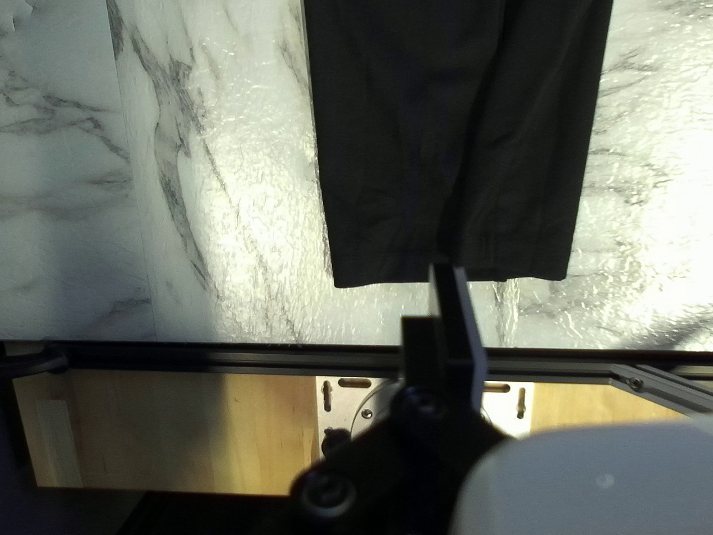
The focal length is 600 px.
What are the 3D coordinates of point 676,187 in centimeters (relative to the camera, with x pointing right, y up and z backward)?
(23.5, 5.8, -44.7)

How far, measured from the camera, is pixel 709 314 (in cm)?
47.1

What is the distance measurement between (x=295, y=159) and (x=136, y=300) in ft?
0.607

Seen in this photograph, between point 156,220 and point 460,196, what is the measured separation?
0.243 m

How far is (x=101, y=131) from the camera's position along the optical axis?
486 mm

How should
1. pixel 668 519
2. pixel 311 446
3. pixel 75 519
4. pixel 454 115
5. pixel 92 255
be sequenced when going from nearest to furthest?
pixel 668 519 → pixel 454 115 → pixel 92 255 → pixel 311 446 → pixel 75 519

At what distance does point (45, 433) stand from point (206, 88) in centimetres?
36.4

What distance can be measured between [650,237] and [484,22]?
200mm

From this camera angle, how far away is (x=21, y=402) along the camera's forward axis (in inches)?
22.86

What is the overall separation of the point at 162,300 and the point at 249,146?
5.99 inches

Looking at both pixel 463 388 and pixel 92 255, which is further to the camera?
pixel 92 255

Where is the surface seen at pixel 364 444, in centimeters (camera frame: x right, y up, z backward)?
(0.1, -3.1, -10.6)

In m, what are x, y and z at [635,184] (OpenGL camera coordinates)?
(0.206, 0.061, -0.450)

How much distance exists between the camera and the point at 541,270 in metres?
0.472

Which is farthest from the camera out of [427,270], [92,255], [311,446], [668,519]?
[311,446]

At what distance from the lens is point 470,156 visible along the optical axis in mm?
452

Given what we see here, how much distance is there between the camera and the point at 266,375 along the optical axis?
1.780 feet

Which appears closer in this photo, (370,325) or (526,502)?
(526,502)

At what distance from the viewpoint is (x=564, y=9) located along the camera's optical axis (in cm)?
41.3

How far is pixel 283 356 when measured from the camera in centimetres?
51.7

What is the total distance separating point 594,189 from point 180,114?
316mm

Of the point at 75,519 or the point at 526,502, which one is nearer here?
the point at 526,502

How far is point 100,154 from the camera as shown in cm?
49.1
